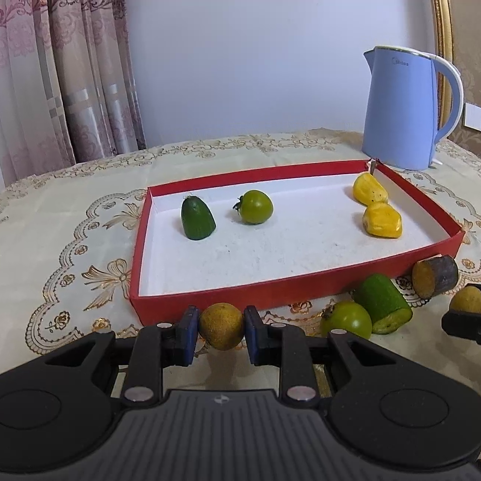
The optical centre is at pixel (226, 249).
(1) What translation vector, in cm, points from the camera to the blue electric kettle? Axes: x forward, y left, z up.
Solution: (39.6, -32.6, 20.0)
